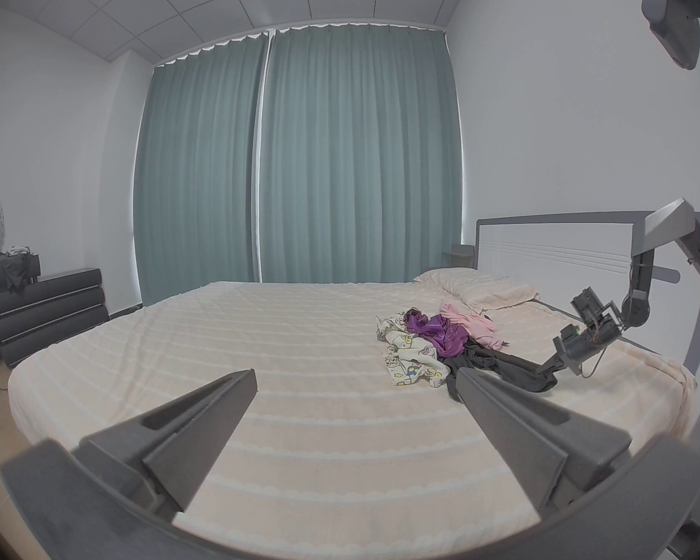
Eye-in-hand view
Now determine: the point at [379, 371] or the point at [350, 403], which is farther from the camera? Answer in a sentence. In this photo, of the point at [379, 371] and the point at [350, 403], the more distant one is the point at [379, 371].
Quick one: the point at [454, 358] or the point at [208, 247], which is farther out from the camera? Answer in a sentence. Between the point at [454, 358] and the point at [208, 247], the one that lies farther from the camera is the point at [208, 247].
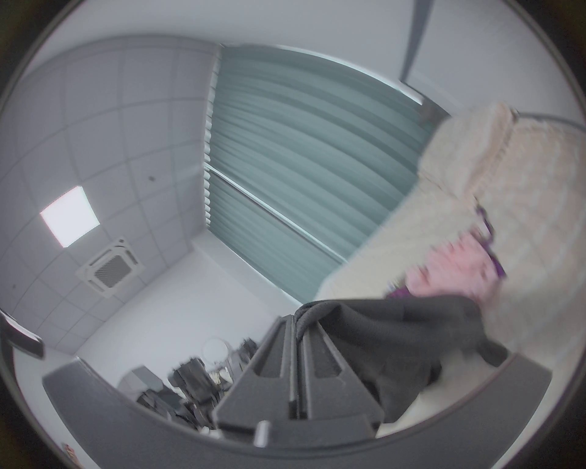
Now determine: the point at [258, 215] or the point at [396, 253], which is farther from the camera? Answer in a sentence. In this photo, of the point at [258, 215] and the point at [396, 253], the more distant one is the point at [258, 215].
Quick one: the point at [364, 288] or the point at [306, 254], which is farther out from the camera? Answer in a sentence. Between the point at [364, 288] and the point at [306, 254], the one that lies farther from the camera is the point at [306, 254].
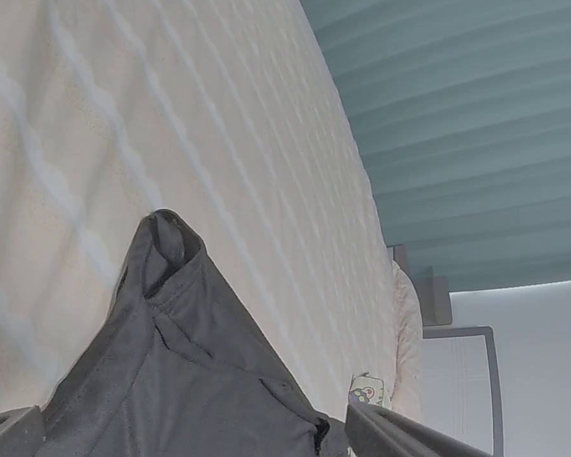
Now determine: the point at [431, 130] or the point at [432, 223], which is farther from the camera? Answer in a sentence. In this photo, of the point at [431, 130] and the point at [432, 223], the more distant one is the point at [432, 223].
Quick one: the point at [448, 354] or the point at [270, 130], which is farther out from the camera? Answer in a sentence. Between the point at [448, 354] and the point at [270, 130], the one that lies farther from the camera is the point at [448, 354].
